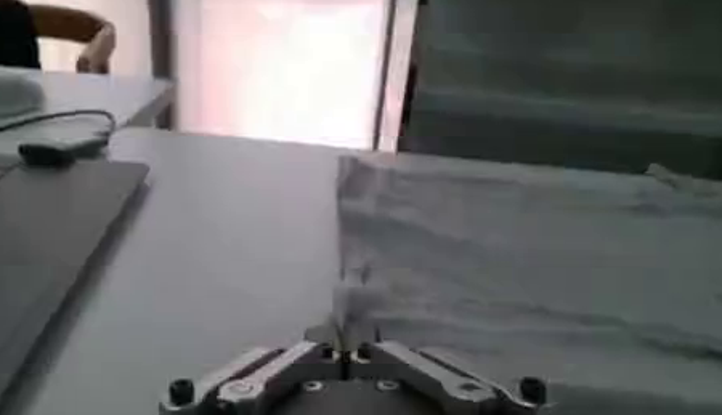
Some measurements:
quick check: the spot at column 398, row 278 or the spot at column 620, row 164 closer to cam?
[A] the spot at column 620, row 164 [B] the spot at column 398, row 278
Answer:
B
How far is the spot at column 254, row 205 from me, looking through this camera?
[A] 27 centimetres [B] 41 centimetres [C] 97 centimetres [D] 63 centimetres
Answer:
B
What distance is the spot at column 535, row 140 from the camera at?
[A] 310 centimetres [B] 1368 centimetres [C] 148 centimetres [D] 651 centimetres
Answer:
C
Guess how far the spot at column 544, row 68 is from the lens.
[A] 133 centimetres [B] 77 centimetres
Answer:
A
